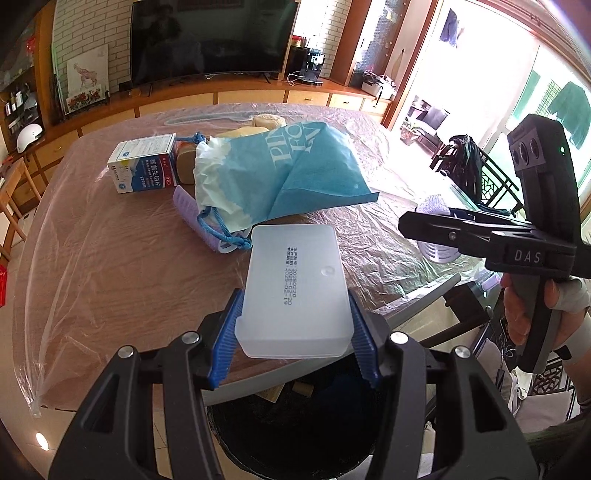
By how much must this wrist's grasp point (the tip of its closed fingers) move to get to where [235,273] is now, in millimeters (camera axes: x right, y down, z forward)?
(-47, -9, 50)

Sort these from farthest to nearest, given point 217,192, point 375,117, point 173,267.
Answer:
point 375,117 > point 173,267 > point 217,192

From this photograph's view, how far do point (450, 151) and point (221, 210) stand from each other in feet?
6.638

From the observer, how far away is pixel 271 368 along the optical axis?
140mm

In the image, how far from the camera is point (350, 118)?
1.505 ft

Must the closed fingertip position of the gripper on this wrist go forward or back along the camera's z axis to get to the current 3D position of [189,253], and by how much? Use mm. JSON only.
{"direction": "forward", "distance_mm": 50}

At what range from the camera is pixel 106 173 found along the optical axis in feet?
0.711

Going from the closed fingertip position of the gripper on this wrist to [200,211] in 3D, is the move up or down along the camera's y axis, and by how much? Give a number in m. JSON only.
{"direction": "up", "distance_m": 0.055}

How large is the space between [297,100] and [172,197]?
189.3cm

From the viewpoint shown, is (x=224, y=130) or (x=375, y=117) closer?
(x=224, y=130)

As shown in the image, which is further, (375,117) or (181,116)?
(375,117)

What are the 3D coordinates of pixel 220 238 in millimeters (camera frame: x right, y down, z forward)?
(-44, -2, 135)

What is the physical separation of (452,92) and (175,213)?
12.046ft

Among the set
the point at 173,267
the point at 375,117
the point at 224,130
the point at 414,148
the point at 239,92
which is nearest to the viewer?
the point at 173,267

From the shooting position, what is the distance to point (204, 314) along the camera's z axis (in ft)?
0.504

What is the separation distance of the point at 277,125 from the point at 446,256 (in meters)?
0.287

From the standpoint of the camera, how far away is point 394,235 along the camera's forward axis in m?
0.248

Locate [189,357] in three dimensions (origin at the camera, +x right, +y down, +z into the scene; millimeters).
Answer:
(-36, 40, 65)

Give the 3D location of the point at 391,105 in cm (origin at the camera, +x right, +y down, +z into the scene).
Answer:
(117.6, -162.6, 216.7)

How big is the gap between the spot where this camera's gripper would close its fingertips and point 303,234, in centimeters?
4.0

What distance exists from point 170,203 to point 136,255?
0.226 ft

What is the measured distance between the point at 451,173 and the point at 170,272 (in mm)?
2122

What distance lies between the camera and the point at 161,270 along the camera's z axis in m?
0.165

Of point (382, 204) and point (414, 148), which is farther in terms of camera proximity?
point (414, 148)

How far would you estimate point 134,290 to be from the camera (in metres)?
0.148

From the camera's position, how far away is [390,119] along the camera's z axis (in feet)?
7.456

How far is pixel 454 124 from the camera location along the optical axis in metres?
2.144
